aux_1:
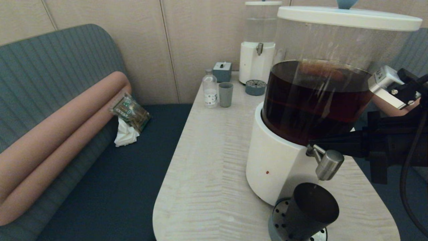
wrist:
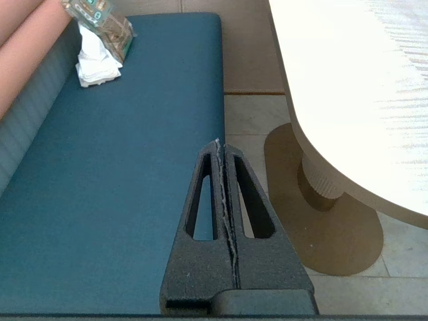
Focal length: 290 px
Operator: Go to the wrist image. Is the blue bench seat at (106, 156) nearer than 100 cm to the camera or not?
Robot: Yes
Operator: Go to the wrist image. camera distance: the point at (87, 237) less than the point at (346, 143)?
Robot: No
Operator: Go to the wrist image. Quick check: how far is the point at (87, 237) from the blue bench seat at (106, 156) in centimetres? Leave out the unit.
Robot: 20.6
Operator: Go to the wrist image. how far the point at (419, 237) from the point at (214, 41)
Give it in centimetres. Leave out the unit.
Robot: 99.8
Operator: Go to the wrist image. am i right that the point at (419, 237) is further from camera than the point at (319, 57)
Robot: Yes
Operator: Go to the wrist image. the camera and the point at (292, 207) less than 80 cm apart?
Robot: No
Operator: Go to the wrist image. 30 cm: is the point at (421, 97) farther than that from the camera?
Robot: Yes
